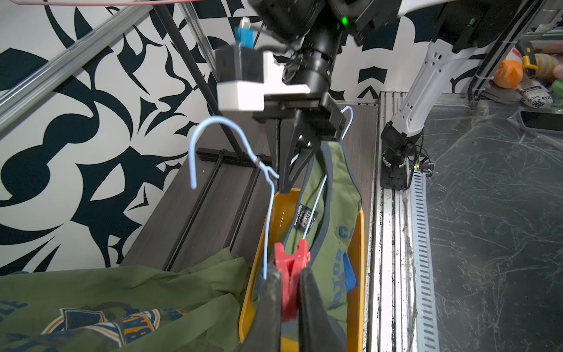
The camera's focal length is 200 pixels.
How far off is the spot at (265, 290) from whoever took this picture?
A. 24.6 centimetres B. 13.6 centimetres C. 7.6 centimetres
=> C
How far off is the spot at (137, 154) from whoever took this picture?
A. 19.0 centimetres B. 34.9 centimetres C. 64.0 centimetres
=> C
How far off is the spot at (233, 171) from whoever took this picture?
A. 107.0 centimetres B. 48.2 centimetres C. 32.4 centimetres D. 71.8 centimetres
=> D
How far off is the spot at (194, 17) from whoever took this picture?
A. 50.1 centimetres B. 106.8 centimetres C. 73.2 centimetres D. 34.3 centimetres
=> C
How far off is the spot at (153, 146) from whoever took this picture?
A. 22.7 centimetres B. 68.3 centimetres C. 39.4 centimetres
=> B
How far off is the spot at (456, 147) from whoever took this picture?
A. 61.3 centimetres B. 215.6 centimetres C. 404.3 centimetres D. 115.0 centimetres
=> A
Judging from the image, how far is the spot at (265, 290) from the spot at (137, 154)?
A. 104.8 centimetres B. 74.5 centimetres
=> B
